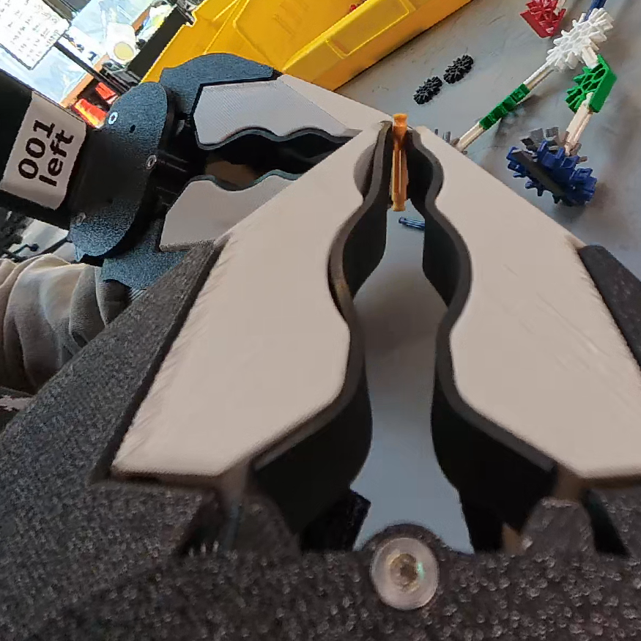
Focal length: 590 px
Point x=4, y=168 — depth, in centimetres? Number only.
22.4
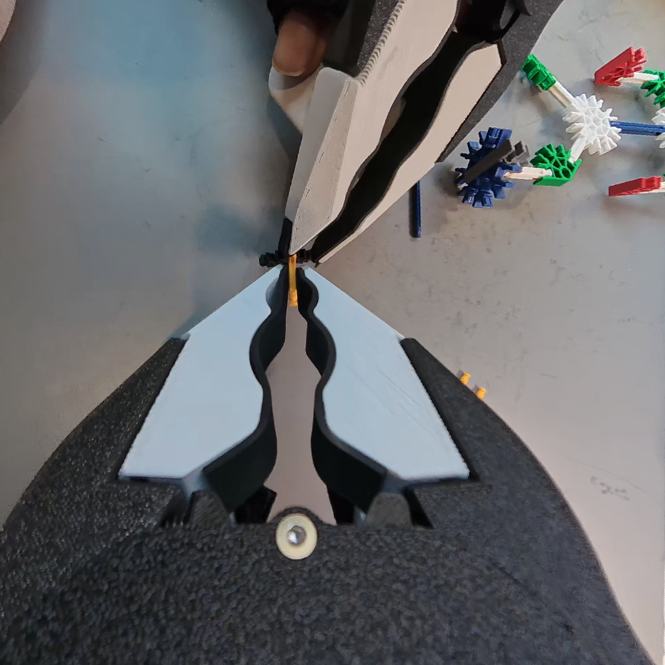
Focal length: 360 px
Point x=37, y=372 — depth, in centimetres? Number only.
12.9
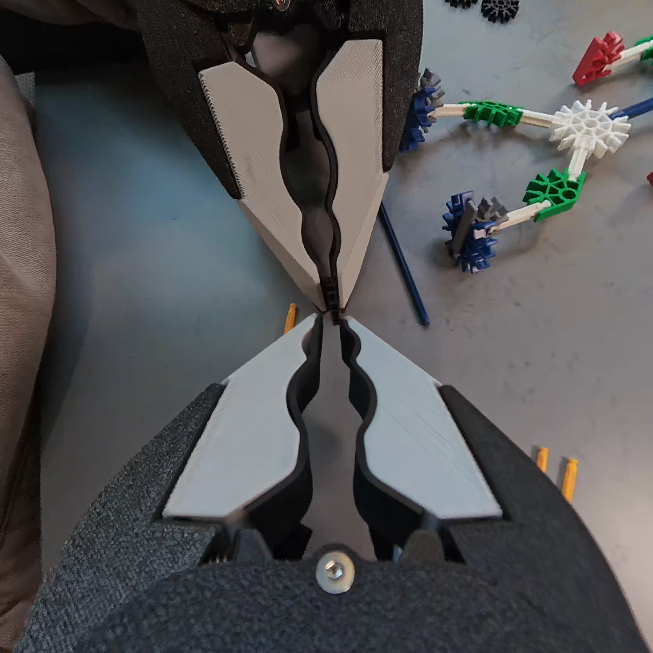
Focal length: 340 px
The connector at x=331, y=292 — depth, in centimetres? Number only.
15.9
